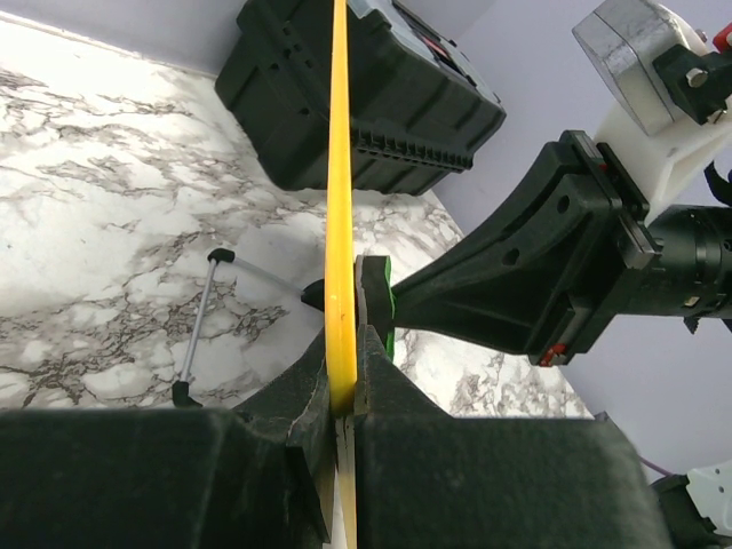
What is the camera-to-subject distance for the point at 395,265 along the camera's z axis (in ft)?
2.025

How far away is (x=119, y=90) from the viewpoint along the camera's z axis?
0.430 metres

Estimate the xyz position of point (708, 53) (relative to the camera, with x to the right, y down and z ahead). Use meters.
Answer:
(0.110, -0.074, 0.144)

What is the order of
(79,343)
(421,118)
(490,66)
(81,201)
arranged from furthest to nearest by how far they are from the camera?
(490,66), (421,118), (81,201), (79,343)

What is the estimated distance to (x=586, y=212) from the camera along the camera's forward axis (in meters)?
0.174

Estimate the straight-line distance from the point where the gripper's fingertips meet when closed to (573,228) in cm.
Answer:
10.2

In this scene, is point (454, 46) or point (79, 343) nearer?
point (79, 343)

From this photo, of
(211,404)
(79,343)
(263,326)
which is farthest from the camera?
(263,326)

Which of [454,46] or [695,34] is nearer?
[695,34]

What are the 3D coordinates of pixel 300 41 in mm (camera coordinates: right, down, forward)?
(-71, -247, 462)

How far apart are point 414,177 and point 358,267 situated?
538 millimetres

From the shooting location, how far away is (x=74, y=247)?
1.004 feet

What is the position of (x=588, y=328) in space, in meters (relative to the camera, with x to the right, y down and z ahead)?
(0.103, 0.023, 0.209)

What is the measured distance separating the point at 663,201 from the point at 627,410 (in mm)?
789

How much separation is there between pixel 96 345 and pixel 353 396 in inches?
10.08

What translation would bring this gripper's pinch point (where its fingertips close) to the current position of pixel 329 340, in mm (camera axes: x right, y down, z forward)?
(-3, -5, -45)

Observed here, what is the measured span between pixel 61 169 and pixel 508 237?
1.076 ft

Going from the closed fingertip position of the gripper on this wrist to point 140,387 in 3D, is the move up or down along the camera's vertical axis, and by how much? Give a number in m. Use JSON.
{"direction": "down", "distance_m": 0.050}

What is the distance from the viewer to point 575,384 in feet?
2.808

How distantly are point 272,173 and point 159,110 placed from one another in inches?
5.15

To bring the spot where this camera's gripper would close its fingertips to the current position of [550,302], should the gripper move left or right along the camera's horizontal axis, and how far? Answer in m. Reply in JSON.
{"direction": "right", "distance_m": 0.092}

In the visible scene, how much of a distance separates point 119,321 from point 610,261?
294mm

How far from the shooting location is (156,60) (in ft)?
1.644

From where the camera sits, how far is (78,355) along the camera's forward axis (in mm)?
269

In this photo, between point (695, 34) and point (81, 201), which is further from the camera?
point (81, 201)

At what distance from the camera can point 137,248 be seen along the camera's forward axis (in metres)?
0.342

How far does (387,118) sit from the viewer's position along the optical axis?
0.506m
